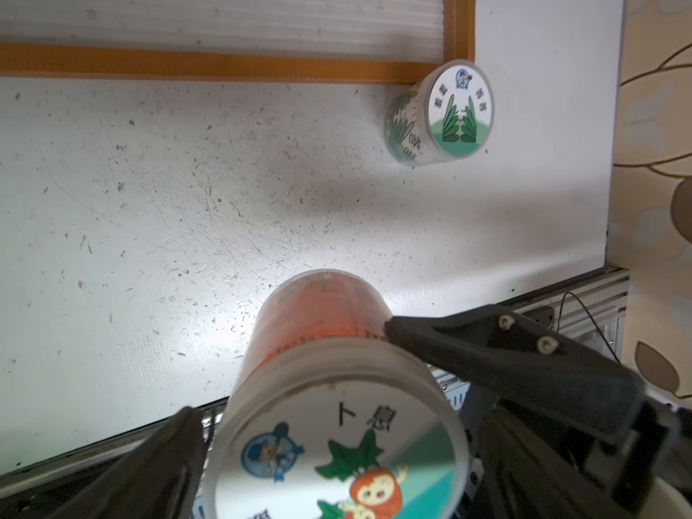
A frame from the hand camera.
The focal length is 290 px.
How long is a straight line from the fingertips to the tomato-lid seed container located at [341, 440] (m)? Return JSON.

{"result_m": 0.010}

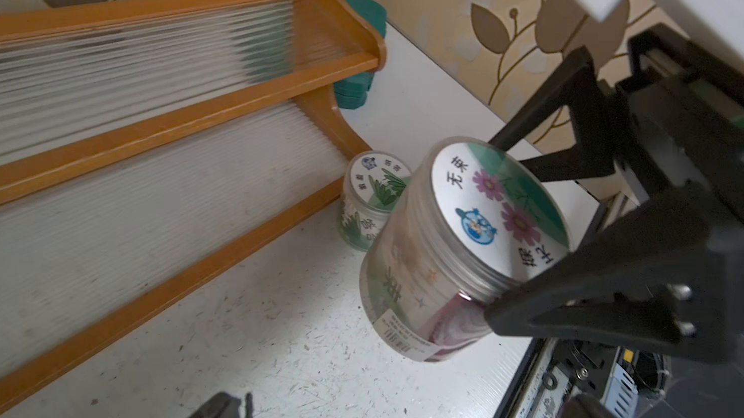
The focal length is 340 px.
How long is a straight line from the fingertips to the printed lid located at [377, 173] (m)? Return JSON.

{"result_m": 0.301}

